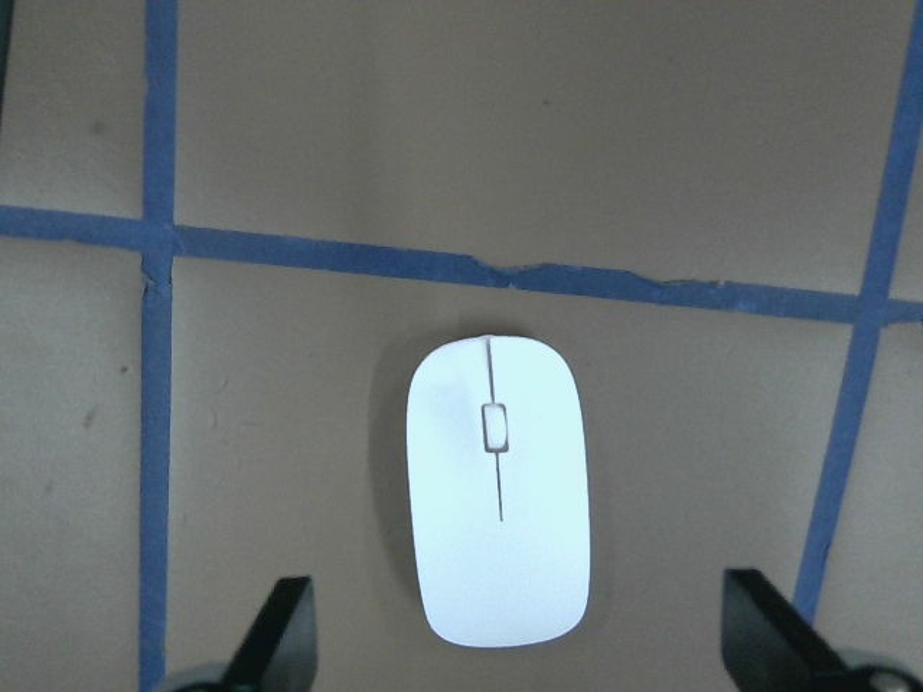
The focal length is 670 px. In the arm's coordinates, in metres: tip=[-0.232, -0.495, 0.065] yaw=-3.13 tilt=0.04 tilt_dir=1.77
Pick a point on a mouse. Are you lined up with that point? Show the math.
Mouse: pixel (495, 418)
Where the gripper would land: (500, 503)
Offset right in the picture ~ -0.002 m
Offset up in the picture ~ 0.028 m
Picture right, in the arm's axes = (cos(yaw), sin(yaw)) = (cos(-3.13), sin(-3.13)) = (-1.000, -0.012)
Picture up, in the arm's axes = (-sin(yaw), cos(yaw)) = (0.012, -1.000)
Move = offset right * picture right + offset up * picture up = -0.002 * (-1.000, -0.012) + 0.028 * (0.012, -1.000) = (0.002, -0.028) m
New position = tip + move = (-0.232, -0.495) + (0.002, -0.028) = (-0.230, -0.523) m
Length of the move = sqrt(0.002**2 + (-0.028)**2) = 0.028 m
Lined up (within 0.02 m)? 0.028 >= 0.02, so no
